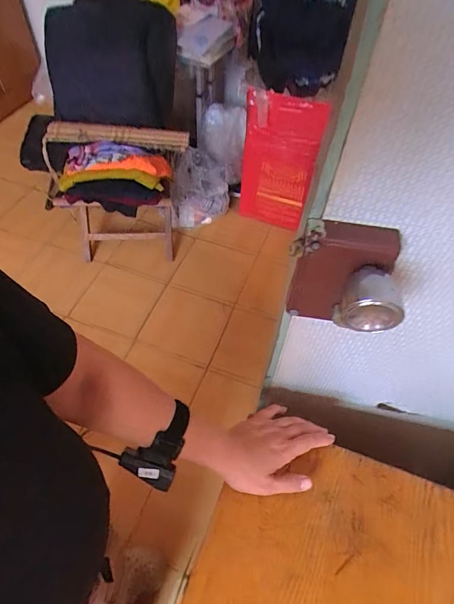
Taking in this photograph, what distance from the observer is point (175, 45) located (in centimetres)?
122.3

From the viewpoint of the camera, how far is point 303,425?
0.536 meters

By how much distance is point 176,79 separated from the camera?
4.495ft

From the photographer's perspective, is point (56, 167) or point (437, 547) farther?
point (56, 167)

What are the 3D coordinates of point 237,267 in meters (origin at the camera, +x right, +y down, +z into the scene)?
(0.046, -0.147, 1.677)

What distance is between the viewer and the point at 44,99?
186.6 cm

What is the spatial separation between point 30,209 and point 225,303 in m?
1.065

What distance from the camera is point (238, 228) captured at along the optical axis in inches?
67.88

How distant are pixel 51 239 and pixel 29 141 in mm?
464

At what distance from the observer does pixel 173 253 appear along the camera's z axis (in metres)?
1.673

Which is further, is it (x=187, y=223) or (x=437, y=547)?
(x=187, y=223)

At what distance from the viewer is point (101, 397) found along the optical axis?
409mm

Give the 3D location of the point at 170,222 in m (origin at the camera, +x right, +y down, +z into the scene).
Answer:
(-0.237, -0.337, 1.672)

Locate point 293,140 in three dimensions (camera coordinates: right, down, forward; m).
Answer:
(0.230, -0.563, 1.380)

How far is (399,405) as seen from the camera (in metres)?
0.619

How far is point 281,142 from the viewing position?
1385 millimetres

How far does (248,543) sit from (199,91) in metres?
1.506

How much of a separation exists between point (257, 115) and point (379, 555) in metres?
1.178

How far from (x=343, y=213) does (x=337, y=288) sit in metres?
0.078

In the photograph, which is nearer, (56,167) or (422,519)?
(422,519)

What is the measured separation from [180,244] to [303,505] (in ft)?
4.356

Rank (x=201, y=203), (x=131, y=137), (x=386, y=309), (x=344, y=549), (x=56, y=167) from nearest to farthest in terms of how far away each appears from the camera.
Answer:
(x=386, y=309) → (x=344, y=549) → (x=131, y=137) → (x=56, y=167) → (x=201, y=203)

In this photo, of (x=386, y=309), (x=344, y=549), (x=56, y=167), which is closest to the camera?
(x=386, y=309)
